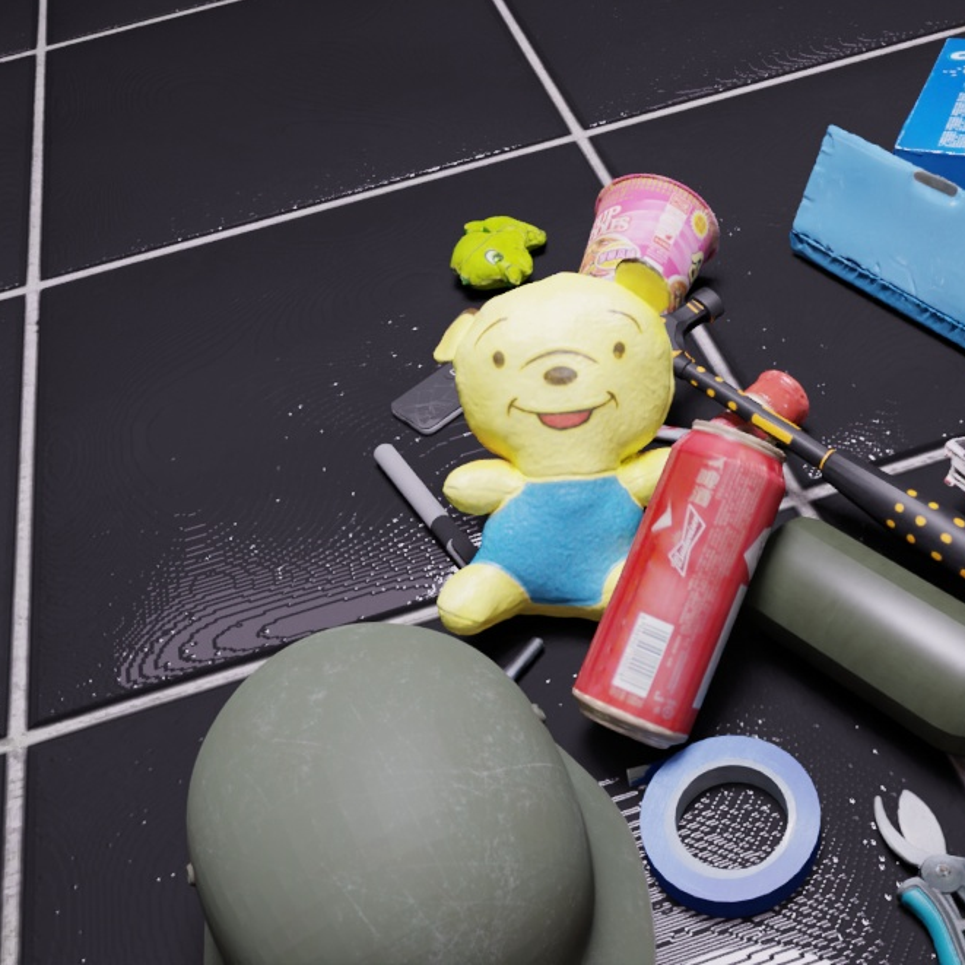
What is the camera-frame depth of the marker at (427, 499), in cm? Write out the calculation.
Edges: (377, 446), (469, 562)
True size across the view ≈ 9.7 cm
Size in pixels = √((469 - 377)² + (562 - 446)²) = 148 px
Focal length ≈ 1340 px
Distance from the camera = focal length × true size / size in pixels = 1340 × 9.7 / 148 = 87.8 cm
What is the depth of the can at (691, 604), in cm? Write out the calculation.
Edges: (747, 433), (621, 734)
True size across the view ≈ 17.6 cm
Size in pixels = √((747 - 621)² + (734 - 433)²) = 326 px
Distance from the camera = focal length × true size / size in pixels = 1340 × 17.6 / 326 = 72.3 cm
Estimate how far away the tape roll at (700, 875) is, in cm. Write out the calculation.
Edges: (730, 735), (730, 917)
True size across the view ≈ 9.3 cm
Size in pixels = 917 - 735 = 182 px
Distance from the camera = focal length × true size / size in pixels = 1340 × 9.3 / 182 = 68.5 cm
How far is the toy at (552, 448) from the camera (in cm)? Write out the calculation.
Edges: (557, 274), (562, 617)
True size across the view ≈ 20.4 cm
Size in pixels = √((562 - 557)² + (617 - 274)²) = 343 px
Distance from the camera = focal length × true size / size in pixels = 1340 × 20.4 / 343 = 79.7 cm
